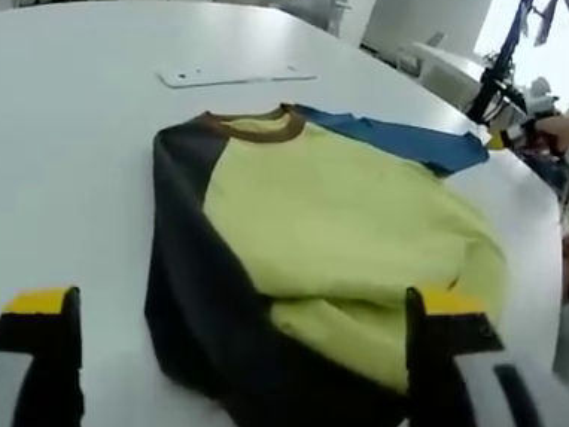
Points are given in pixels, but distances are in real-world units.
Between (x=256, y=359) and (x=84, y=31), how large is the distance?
2.019 ft

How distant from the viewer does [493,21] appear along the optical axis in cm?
329.4

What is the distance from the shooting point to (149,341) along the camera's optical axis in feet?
0.526

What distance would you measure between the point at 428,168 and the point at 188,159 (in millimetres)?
316

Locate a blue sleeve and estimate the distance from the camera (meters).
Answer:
(408,142), 0.464 meters

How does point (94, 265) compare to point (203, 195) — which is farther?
point (203, 195)

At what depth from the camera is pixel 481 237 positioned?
0.290m

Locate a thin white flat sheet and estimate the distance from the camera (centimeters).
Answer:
[234,76], 43.8 centimeters

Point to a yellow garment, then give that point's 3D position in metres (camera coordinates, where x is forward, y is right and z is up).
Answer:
(347, 222), at (0.276, 0.056, -0.009)

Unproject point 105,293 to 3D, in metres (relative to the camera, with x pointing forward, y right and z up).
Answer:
(0.168, -0.108, -0.055)

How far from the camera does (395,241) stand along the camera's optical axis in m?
0.276

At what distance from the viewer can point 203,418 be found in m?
0.141

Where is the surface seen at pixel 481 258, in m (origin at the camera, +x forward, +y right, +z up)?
(0.272, 0.201, -0.053)

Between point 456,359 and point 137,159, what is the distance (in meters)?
0.273

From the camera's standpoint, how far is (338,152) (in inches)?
14.23

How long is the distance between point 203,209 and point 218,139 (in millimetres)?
100

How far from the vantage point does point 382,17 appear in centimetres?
438.4

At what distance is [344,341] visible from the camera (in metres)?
0.180

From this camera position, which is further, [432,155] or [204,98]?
[432,155]

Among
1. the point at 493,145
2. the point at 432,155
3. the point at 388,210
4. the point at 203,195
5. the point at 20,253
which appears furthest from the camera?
the point at 493,145
